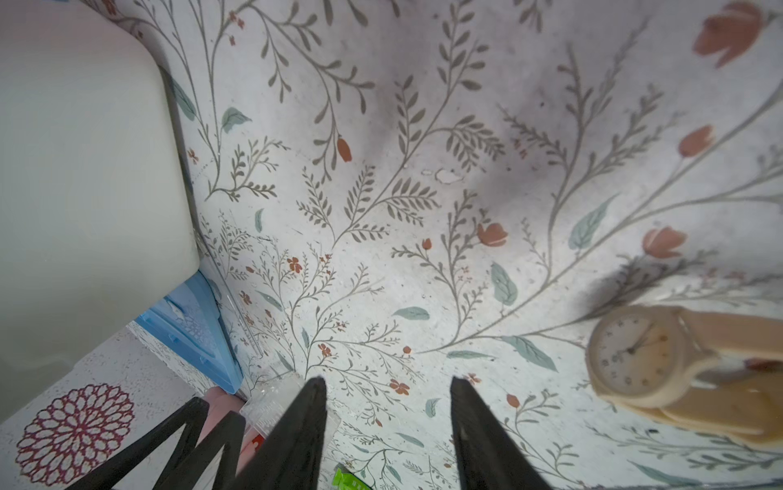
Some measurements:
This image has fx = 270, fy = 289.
> left or right of the jaws: the beige wristwatch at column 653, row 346
Return JSON.
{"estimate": "right"}
> Give me the depth of the beige wristwatch. Report lengths in millimetres. Return JSON.
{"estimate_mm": 91}
